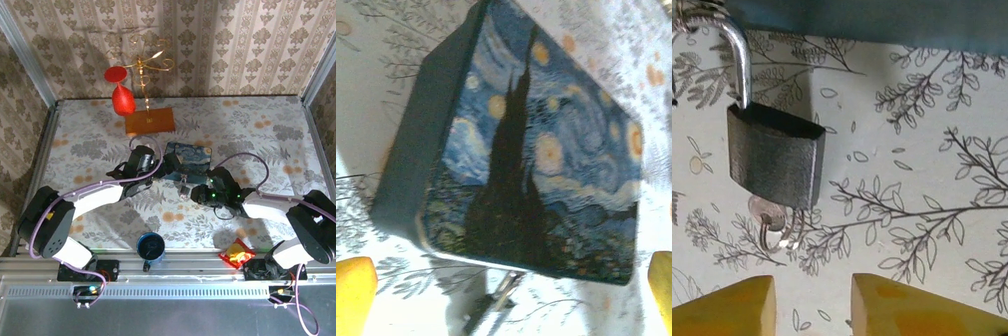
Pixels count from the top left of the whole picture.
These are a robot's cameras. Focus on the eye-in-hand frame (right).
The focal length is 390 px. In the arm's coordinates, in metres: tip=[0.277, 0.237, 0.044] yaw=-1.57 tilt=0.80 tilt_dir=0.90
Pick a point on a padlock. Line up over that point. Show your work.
Padlock: at (772, 165)
Going straight down, the gripper lands at: (878, 265)
Error right in the image ≈ -0.024 m
Error up in the image ≈ 0.031 m
Image right, in the arm's axes = (cos(yaw), sin(yaw)) = (cos(-1.57), sin(-1.57)) = (0.001, -1.000)
Image up, in the arm's axes = (-sin(yaw), cos(yaw)) = (1.000, 0.001)
Move = error right * image right + error up * image up = -0.024 * (0.001, -1.000) + 0.031 * (1.000, 0.001) = (0.031, 0.024) m
New position = tip + move = (0.277, 0.237) + (0.031, 0.024) = (0.308, 0.261) m
Length of the move = sqrt(0.031^2 + 0.024^2) = 0.039 m
Lined up to begin with (within 0.02 m)? 0.039 >= 0.02, so no
